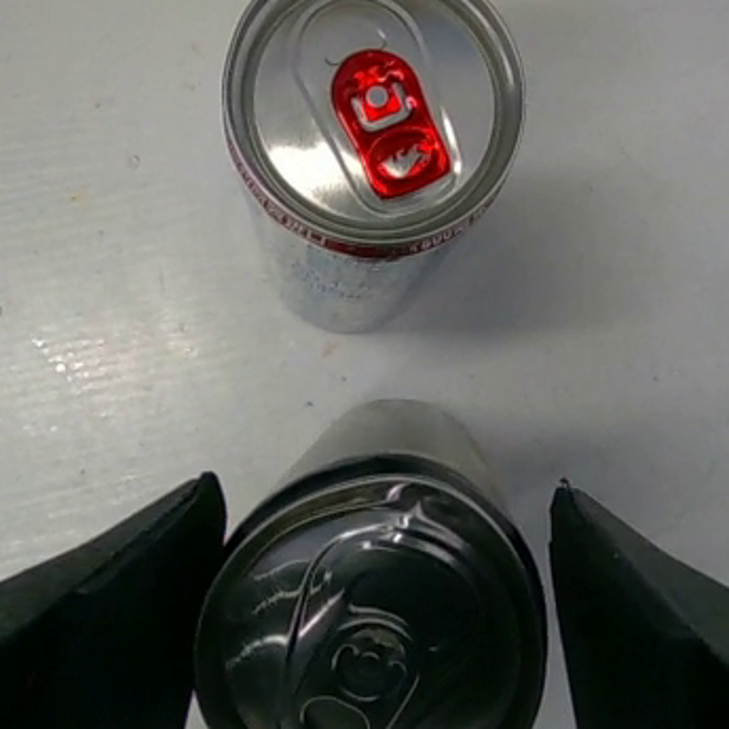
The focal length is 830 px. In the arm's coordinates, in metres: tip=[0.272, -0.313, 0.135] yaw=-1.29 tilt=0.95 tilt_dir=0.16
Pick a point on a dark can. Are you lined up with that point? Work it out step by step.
Dark can: pixel (372, 643)
Spot straight below the gripper: (384, 502)
Error right in the picture ≈ -0.005 m
Error up in the picture ≈ -0.018 m
Picture right, in the arm's axes = (cos(yaw), sin(yaw)) = (cos(-1.29), sin(-1.29)) = (0.277, -0.961)
Picture up, in the arm's axes = (-sin(yaw), cos(yaw)) = (0.961, 0.277)
Move = error right × picture right + error up × picture up = -0.005 × (0.277, -0.961) + (-0.018) × (0.961, 0.277) = (-0.019, 0.000) m
Goal = tip + move = (0.272, -0.313) + (-0.019, 0.000) = (0.253, -0.313) m
Length of the move = √((-0.019)² + 0.000²) = 0.019 m
Lined up (within 0.02 m)? 0.019 < 0.02, so yes
